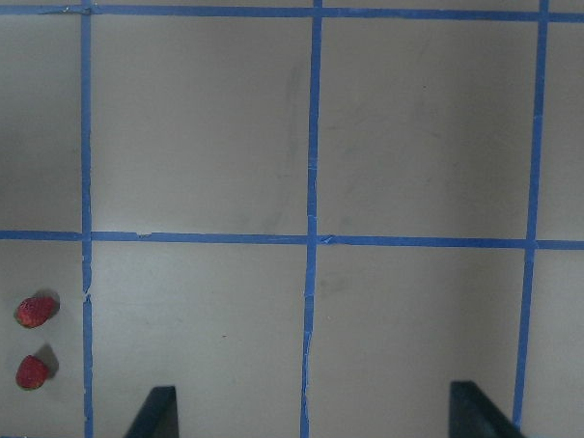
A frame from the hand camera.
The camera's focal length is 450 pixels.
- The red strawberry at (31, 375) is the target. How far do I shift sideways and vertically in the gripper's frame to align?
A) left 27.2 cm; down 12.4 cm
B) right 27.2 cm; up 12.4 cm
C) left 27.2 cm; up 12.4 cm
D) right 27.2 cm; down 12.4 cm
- A
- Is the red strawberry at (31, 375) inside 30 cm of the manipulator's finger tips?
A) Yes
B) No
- B
